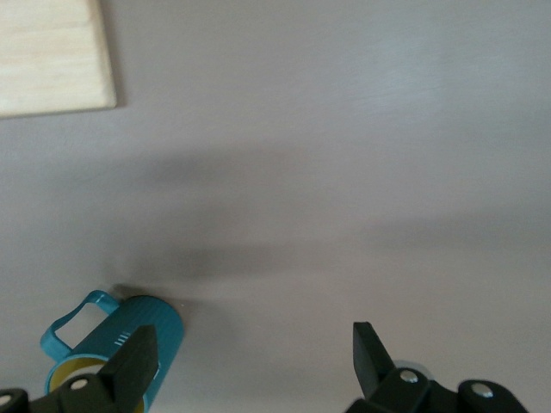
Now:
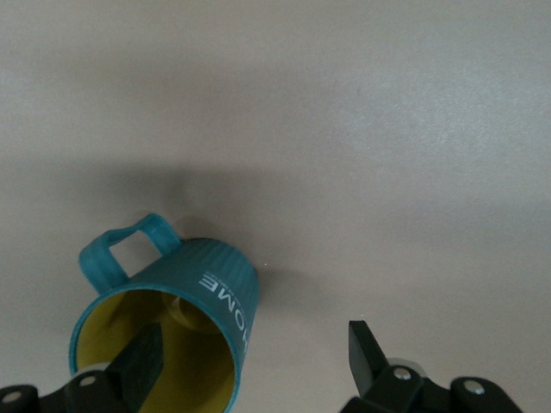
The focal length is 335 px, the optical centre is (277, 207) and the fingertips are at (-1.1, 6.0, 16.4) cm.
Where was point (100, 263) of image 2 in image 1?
[51, 344]
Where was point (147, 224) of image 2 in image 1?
[91, 297]
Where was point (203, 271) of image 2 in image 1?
[121, 332]
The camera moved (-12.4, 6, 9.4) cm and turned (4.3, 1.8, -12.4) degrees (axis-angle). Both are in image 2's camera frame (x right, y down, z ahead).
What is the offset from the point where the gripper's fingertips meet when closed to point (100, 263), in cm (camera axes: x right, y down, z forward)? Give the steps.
Same point in image 1: (51, 344)
Lens distortion: small
Without the rotation = (51, 344) rotated by (-4.3, -1.8, 12.4) degrees = (0, 321)
Parallax in x = 0 − 100 = -100 px
Pixels from centre = 0 − 277 = -277 px
Depth = (focal length × move right − pixels from centre × move ahead) / parallax = (335 × (-12.4) − (-277) × 9.4) / (-100) = (-4154 − (-2603.8)) / (-100) = -1550.2 / (-100) = 15.5 cm
Right of the camera = (x − centre x) × depth / focal length = (100 − 277) × 15.5 / 335 = -8.2 cm
Down from the camera = (y − centre y) × depth / focal length = (263 − 207) × 15.5 / 335 = 2.6 cm
Offset = (right, down, depth) − fingertips = (-8.2, 2.6, 15.5) − (-1.1, 6.0, 16.4) = (-7.1, -3.4, -0.9) cm
Would closing now pinch that exact spot? no
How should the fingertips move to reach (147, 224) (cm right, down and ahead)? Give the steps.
Same point in image 1: (91, 297)
Lens distortion: small
Without the rotation = (91, 297) rotated by (-4.3, -1.8, 12.4) degrees = (55, 281)
Parallax in x = 55 − 147 = -92 px
Pixels from centre = 55 − 277 = -222 px
Depth = (focal length × move right − pixels from centre × move ahead) / parallax = (335 × (-12.4) − (-222) × 9.4) / (-92) = (-4154 − (-2086.8)) / (-92) = -2067.2 / (-92) = 22.5 cm
Right of the camera = (x − centre x) × depth / focal length = (147 − 277) × 22.5 / 335 = -8.7 cm
Down from the camera = (y − centre y) × depth / focal length = (224 − 207) × 22.5 / 335 = 1.1 cm
Offset = (right, down, depth) − fingertips = (-8.7, 1.1, 22.5) − (-1.1, 6.0, 16.4) = (-7.6, -4.9, 6.1) cm
Would closing now pinch that exact spot? no
